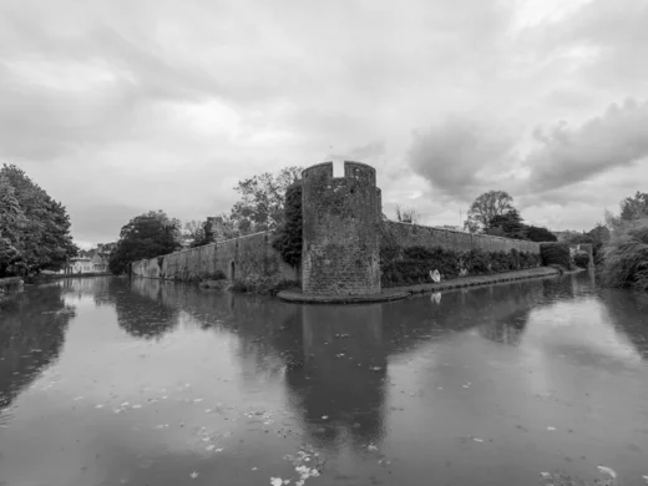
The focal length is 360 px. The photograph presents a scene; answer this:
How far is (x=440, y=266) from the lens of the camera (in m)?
21.6

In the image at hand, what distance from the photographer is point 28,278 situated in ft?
107

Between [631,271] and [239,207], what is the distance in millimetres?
26292

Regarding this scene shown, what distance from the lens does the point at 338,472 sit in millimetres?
2558

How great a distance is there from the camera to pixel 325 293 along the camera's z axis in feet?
46.0

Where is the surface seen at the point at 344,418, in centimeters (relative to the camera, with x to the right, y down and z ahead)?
(20, 168, 345)

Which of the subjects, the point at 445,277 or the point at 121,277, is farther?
the point at 121,277

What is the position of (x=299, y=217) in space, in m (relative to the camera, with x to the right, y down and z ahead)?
(-1.16, -1.22, 17.30)

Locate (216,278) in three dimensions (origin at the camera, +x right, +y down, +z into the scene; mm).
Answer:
(-7565, 2508, 25275)

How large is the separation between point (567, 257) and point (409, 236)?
1107 inches

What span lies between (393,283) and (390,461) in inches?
614

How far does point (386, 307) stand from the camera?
37.1 ft

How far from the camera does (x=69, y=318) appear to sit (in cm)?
1084

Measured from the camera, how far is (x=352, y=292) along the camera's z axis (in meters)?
13.9

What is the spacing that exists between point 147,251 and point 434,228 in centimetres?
4466

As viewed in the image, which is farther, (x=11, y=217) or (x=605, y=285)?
(x=605, y=285)

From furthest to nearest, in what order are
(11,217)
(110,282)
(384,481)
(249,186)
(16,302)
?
(110,282) → (249,186) → (16,302) → (11,217) → (384,481)

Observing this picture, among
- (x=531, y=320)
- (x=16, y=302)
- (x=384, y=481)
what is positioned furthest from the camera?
(x=16, y=302)

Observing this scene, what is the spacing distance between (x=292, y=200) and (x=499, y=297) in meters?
9.87

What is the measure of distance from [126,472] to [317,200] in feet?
40.6

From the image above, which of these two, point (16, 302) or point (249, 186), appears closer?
point (16, 302)

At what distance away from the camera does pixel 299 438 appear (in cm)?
307

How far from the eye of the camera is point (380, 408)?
365 centimetres
